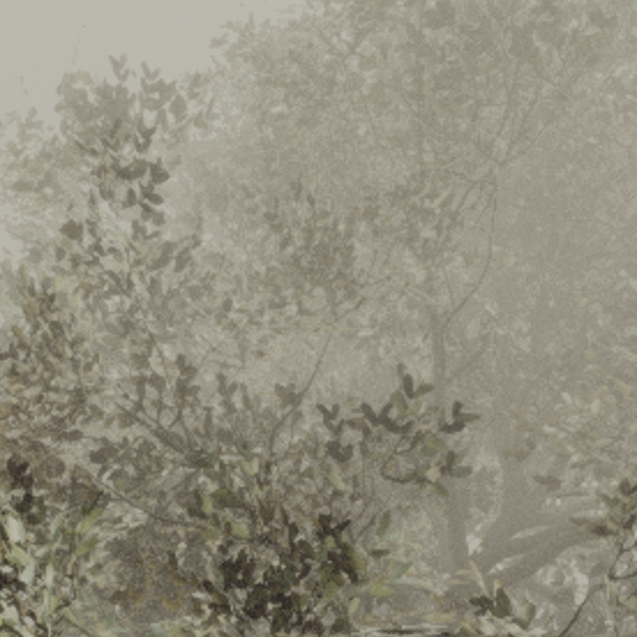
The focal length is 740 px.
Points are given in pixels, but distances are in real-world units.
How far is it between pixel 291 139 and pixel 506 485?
4990 mm

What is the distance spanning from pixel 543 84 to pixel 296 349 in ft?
23.4

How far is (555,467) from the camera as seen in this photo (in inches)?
378

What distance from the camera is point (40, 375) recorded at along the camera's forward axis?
470cm

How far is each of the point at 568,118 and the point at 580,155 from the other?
0.97m

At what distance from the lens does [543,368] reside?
1003cm

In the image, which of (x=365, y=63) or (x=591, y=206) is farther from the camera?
(x=591, y=206)

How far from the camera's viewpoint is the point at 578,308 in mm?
9845

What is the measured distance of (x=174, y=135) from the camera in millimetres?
8820

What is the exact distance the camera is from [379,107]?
27.4 feet

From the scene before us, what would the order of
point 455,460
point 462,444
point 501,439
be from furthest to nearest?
point 462,444
point 501,439
point 455,460

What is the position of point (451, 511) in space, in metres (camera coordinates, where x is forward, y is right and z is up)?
(8.65, 1.52, -2.30)

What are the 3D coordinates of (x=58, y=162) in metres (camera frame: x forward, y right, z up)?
(9.11, -3.18, 1.82)

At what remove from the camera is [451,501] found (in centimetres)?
871

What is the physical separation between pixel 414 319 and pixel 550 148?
2850mm

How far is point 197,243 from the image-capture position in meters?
7.29

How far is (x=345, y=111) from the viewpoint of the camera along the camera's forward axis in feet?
29.4

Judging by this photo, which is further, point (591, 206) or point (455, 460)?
point (591, 206)

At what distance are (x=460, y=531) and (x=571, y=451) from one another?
158 centimetres

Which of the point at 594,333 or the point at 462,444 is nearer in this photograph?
the point at 594,333

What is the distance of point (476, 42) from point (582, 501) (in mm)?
5745

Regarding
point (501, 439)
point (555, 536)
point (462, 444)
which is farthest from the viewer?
point (462, 444)

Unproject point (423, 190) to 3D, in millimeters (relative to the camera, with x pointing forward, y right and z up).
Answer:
(6808, 832, 1002)
